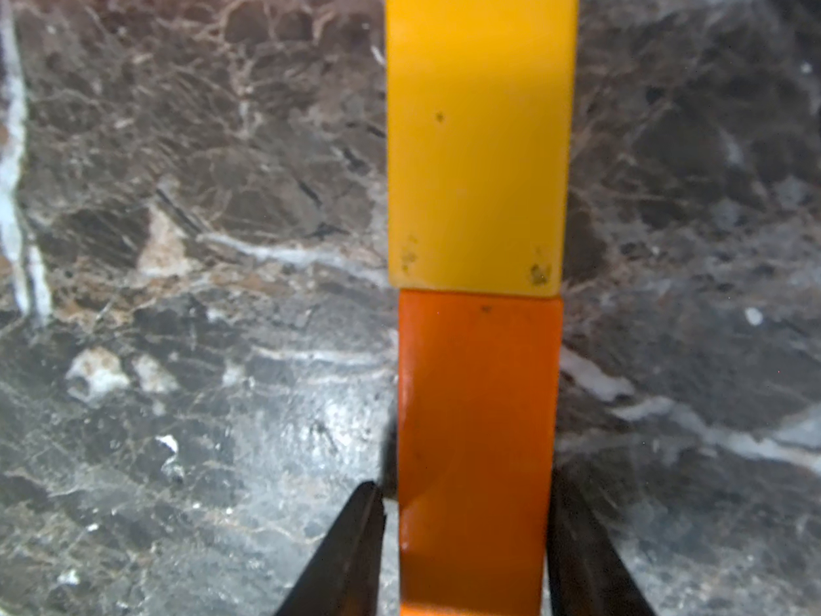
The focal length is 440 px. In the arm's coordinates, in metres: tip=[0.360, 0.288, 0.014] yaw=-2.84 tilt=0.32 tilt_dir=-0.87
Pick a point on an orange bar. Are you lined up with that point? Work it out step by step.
Orange bar: at (479, 422)
Where the gripper would land: (463, 498)
Gap right in the image ≈ 0.004 m
Gap up in the image ≈ 0.024 m
Image right, in the arm's axes = (cos(yaw), sin(yaw)) = (cos(-2.84), sin(-2.84)) = (-0.955, -0.297)
Image up, in the arm's axes = (-sin(yaw), cos(yaw)) = (0.297, -0.955)
Move = gap right × image right + gap up × image up = 0.004 × (-0.955, -0.297) + 0.024 × (0.297, -0.955) = (0.003, -0.024) m
New position = tip + move = (0.360, 0.288) + (0.003, -0.024) = (0.363, 0.264) m
Length of the move = √(0.003² + (-0.024)²) = 0.024 m
Lined up (within 0.02 m)? 0.024 ≥ 0.02, so no
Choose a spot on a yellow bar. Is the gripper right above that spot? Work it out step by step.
Yellow bar: at (482, 80)
Where the gripper would land: (463, 498)
Gap right in the image ≈ 0.004 m
Gap up in the image ≈ 0.078 m
Image right, in the arm's axes = (cos(yaw), sin(yaw)) = (cos(-2.84), sin(-2.84)) = (-0.955, -0.297)
Image up, in the arm's axes = (-sin(yaw), cos(yaw)) = (0.297, -0.955)
Move = gap right × image right + gap up × image up = 0.004 × (-0.955, -0.297) + 0.078 × (0.297, -0.955) = (0.019, -0.076) m
New position = tip + move = (0.360, 0.288) + (0.019, -0.076) = (0.379, 0.212) m
Length of the move = √(0.019² + (-0.076)²) = 0.078 m
Lined up (within 0.02 m)? 0.078 ≥ 0.02, so no
